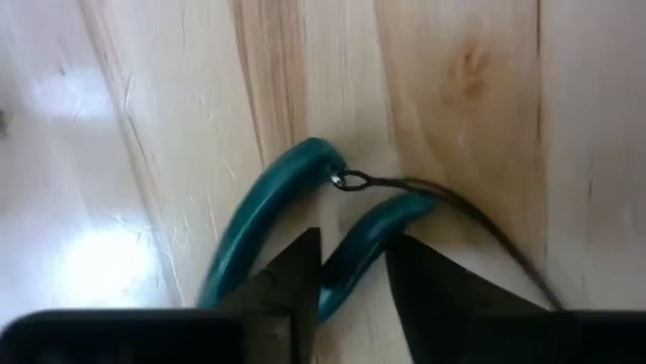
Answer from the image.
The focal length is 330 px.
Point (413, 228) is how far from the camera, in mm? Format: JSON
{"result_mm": 94}

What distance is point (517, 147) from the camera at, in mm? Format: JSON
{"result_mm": 83}

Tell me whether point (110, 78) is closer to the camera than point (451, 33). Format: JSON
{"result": false}

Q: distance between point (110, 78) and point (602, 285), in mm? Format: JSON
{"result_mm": 161}

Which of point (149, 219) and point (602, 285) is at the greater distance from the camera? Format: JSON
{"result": "point (149, 219)"}

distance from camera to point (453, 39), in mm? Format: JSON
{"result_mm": 79}

